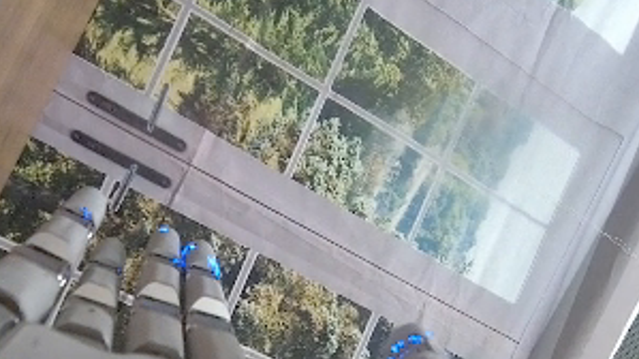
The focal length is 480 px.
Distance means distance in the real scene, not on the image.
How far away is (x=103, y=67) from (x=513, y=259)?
0.609 metres

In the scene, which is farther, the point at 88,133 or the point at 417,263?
the point at 417,263

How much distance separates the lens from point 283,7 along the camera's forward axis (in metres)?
0.620

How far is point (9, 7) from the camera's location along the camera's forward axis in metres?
0.304

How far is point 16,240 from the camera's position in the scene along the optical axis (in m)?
0.487

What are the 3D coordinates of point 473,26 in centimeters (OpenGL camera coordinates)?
(19.8, 18.5, -72.1)

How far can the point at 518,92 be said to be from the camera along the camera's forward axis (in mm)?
747

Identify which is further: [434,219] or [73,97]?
[434,219]

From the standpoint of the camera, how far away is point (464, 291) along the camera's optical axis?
71.4 cm

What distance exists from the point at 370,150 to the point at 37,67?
1.345ft

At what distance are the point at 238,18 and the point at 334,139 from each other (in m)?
0.184

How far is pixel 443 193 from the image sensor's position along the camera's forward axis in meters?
0.702

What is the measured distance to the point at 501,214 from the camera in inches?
28.96

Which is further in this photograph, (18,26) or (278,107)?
(278,107)

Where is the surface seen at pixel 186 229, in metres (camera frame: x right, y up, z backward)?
(-0.163, -0.057, -0.563)

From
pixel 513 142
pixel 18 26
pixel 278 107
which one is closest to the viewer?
pixel 18 26

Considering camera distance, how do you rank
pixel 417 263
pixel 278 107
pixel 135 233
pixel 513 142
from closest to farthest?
pixel 135 233 → pixel 278 107 → pixel 417 263 → pixel 513 142

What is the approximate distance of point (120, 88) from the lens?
53.8 centimetres

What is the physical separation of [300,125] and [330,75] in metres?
0.070

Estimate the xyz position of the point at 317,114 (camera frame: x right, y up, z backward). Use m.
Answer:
(-0.008, 0.074, -0.634)

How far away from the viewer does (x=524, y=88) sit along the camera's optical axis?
750 millimetres

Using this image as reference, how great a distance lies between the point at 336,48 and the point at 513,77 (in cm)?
26.5

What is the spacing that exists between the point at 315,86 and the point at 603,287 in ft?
1.688
